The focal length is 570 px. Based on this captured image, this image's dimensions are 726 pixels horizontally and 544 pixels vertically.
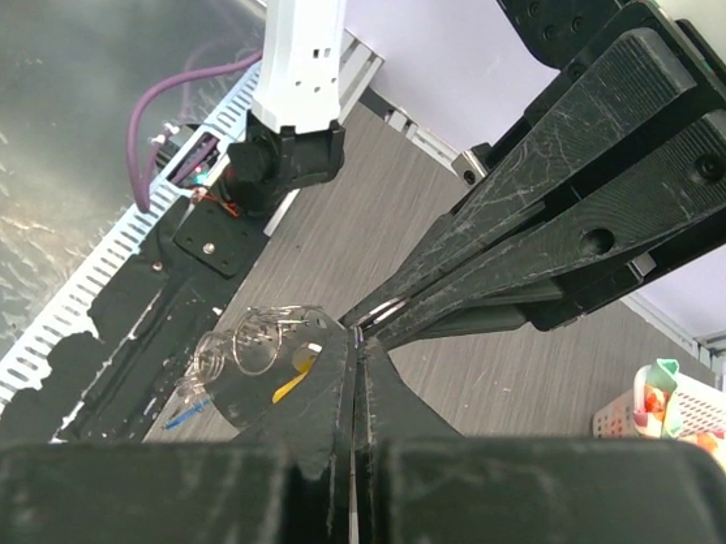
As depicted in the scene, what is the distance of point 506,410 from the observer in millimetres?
665

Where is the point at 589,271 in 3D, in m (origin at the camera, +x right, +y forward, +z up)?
(0.075, 0.187, 0.000)

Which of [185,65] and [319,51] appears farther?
[185,65]

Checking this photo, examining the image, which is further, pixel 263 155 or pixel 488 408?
pixel 488 408

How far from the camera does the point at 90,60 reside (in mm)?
582

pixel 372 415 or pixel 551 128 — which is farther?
pixel 551 128

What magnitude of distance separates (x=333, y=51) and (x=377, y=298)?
33.4cm

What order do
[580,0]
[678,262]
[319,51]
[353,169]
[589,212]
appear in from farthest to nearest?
[353,169] → [319,51] → [580,0] → [678,262] → [589,212]

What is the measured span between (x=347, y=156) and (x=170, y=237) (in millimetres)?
250

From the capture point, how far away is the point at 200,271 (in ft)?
1.810

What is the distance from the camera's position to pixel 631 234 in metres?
0.155

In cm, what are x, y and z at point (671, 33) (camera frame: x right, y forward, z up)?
(8.2, 14.8, 6.3)

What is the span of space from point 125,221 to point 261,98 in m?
0.184

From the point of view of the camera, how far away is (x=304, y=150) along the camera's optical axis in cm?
49.0

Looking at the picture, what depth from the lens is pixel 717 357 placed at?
3.053ft

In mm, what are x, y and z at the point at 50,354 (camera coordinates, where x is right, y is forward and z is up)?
(-258, 463, -68)

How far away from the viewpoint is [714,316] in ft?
2.996

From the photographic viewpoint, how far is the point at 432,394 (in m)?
0.624

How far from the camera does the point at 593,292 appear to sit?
0.632 feet

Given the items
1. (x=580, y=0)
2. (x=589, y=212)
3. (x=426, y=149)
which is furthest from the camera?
(x=426, y=149)

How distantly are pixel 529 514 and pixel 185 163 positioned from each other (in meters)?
0.602

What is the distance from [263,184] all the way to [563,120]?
384 millimetres

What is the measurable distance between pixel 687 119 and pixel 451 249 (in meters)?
0.072
